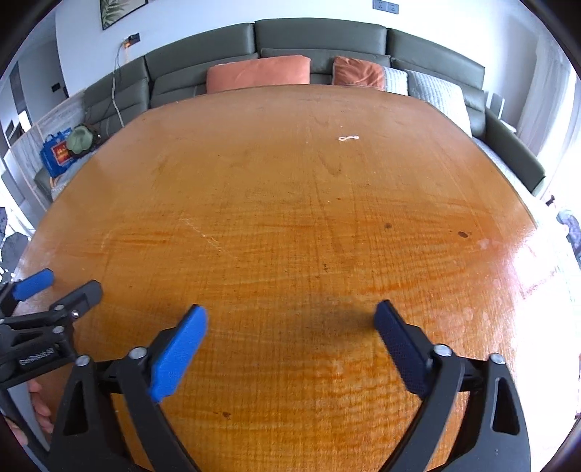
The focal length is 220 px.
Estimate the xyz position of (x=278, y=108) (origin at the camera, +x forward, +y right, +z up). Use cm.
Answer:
(30.9, -1.9, 20.0)

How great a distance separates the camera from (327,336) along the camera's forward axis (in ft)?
0.34

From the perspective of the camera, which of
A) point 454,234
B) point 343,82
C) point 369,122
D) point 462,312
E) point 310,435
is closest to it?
point 310,435

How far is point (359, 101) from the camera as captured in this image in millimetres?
336

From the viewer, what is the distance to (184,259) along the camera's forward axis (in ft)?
0.45

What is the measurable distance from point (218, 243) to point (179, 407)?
10.6 centimetres

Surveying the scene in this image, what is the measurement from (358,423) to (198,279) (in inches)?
4.77

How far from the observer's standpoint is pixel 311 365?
9.6 cm

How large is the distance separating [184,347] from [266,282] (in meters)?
0.06

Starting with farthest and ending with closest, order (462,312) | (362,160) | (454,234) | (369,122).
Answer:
(369,122) > (362,160) > (454,234) > (462,312)

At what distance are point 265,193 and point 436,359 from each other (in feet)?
0.52

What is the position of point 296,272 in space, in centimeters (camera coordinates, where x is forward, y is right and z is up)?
(13.0, 0.4, -2.1)

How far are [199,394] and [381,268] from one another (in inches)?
4.98

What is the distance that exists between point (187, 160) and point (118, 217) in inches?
3.88

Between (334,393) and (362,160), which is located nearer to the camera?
(334,393)

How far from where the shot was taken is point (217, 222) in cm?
15.7

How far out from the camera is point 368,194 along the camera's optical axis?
6.74 inches

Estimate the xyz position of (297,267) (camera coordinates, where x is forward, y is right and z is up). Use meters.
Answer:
(0.132, 0.004, -0.019)

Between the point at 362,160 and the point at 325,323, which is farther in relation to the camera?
the point at 362,160

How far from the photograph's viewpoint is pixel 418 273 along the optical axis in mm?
125

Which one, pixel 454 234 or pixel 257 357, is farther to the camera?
pixel 454 234

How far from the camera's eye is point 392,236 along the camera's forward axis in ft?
0.47

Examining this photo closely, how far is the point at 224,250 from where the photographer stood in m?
0.14
